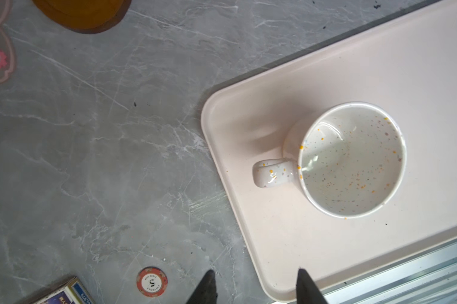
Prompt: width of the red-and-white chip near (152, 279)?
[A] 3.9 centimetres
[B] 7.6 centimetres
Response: [A] 3.9 centimetres

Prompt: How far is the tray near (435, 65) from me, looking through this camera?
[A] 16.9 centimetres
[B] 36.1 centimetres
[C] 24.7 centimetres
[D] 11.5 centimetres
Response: [C] 24.7 centimetres

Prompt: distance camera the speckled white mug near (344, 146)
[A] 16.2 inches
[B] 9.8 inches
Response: [B] 9.8 inches

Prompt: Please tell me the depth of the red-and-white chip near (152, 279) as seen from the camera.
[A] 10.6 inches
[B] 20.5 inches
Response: [A] 10.6 inches

